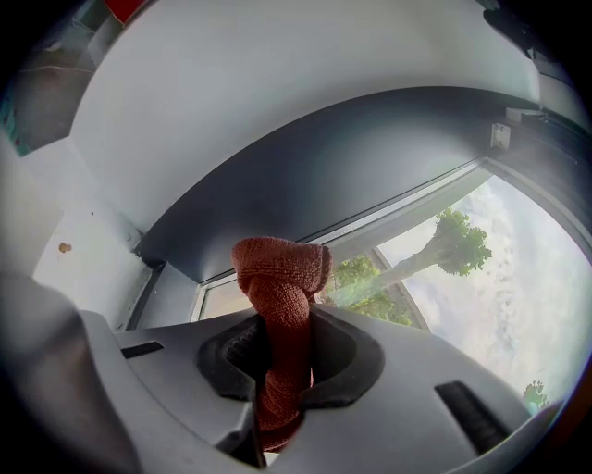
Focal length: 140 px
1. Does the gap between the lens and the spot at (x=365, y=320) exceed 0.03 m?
yes
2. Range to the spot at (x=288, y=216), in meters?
0.147 m
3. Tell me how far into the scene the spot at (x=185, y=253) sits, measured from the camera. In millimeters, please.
160 mm
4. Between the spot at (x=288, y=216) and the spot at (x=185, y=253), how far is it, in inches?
5.7 in
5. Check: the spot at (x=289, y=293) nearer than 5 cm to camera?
no
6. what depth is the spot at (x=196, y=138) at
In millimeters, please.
116 mm
